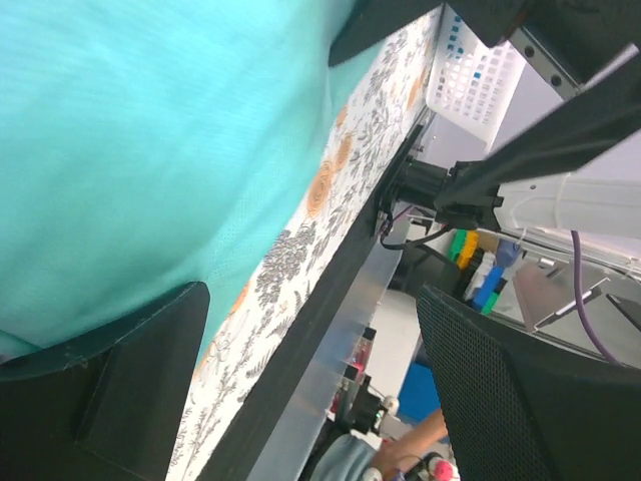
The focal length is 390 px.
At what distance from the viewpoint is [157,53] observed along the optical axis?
0.300ft

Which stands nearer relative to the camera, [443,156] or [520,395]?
[520,395]

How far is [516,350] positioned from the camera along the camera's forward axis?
0.084 m

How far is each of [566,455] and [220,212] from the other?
0.117 metres

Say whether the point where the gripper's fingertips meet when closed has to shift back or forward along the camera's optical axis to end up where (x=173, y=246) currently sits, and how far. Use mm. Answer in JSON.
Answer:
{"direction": "back", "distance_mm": 25}

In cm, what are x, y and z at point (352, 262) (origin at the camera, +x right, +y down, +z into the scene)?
(4.9, 2.2, 48.5)

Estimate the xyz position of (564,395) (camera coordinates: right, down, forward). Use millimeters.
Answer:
(40, 24, 61)

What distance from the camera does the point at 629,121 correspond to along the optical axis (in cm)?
15.5

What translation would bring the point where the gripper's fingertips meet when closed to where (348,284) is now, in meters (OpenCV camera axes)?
(0.047, 0.033, 0.355)

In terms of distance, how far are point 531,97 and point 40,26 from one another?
781 mm

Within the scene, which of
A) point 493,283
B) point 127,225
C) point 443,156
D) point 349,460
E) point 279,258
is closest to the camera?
point 127,225

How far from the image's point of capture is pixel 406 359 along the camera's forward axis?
265.3 centimetres

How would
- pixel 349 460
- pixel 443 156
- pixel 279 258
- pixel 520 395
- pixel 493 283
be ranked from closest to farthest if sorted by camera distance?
pixel 520 395, pixel 279 258, pixel 443 156, pixel 349 460, pixel 493 283

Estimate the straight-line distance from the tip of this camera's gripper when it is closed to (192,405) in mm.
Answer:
114

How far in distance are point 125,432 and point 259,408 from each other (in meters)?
0.266

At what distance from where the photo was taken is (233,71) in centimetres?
11.6

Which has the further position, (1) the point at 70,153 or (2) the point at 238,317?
(2) the point at 238,317

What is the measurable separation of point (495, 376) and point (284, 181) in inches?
4.72

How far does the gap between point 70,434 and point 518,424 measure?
8.2cm

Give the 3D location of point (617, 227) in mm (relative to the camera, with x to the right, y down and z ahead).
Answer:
(319, -17, 406)

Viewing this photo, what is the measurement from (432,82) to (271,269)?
1.302 ft

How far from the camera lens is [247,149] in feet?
0.456

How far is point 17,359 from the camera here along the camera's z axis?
0.254 feet

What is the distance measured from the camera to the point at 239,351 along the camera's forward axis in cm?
24.8

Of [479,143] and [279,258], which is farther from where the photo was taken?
[479,143]

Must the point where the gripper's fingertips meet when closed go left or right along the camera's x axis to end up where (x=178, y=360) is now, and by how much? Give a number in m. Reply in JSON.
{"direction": "left", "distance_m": 0.040}

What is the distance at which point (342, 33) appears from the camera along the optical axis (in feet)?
0.605
